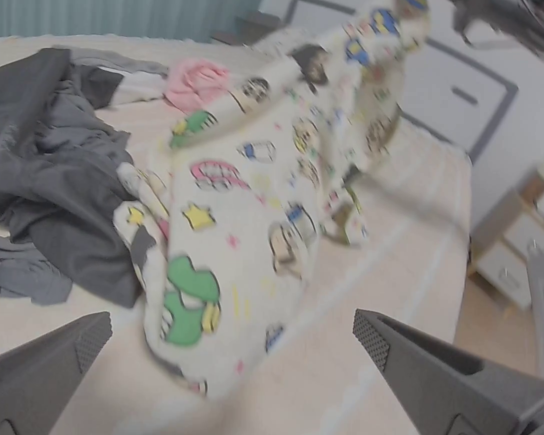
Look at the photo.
Query: Point column 156, row 200 is how far from the camera?
(a) 37 centimetres
(b) 4 centimetres
(c) 9 centimetres
(d) 18 centimetres
Result: (d) 18 centimetres
Query: Find the distance between point column 138, row 29 and point column 104, row 304.
(a) 34 centimetres
(b) 16 centimetres
(c) 73 centimetres
(d) 156 centimetres
Result: (d) 156 centimetres
Query: Compare the depth of point column 104, row 304 and point column 438, row 257. Which is farther?
(a) point column 438, row 257
(b) point column 104, row 304
Result: (a) point column 438, row 257
